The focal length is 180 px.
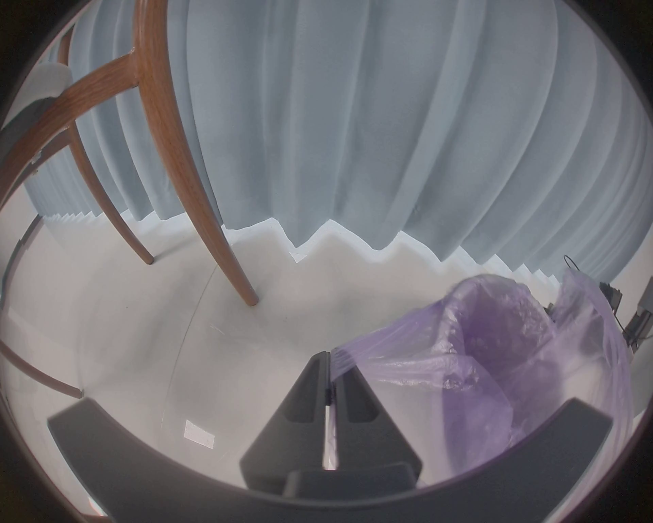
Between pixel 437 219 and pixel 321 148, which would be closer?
pixel 321 148

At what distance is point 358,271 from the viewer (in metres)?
0.440

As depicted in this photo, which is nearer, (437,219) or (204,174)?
(204,174)

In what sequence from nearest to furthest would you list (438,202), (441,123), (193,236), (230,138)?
(441,123)
(230,138)
(438,202)
(193,236)

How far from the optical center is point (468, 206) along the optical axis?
1.005 feet

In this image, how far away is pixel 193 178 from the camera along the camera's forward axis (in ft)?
0.410

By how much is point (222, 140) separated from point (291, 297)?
13.33 inches

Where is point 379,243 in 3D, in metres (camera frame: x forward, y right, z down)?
(0.413, 0.126, -0.046)

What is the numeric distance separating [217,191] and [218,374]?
35.8 cm

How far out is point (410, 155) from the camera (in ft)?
0.799

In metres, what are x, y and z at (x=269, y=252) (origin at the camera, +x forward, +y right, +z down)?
(0.431, -0.145, -0.026)

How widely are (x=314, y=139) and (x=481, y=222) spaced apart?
0.481 m

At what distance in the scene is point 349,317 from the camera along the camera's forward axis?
36.3cm

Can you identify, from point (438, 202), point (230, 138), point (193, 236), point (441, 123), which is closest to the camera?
point (441, 123)

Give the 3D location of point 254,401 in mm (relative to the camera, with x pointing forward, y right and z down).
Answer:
(226, -118, 227)

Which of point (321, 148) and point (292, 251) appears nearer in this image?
point (321, 148)

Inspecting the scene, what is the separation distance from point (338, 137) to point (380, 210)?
16.6 cm

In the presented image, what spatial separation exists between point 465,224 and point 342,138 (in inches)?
12.78

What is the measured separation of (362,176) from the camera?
32.7 centimetres

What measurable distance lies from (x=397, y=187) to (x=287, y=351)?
13.89 inches

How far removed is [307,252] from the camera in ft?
1.485

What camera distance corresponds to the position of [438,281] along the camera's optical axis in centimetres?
45.8

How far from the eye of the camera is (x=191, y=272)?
35.3 cm
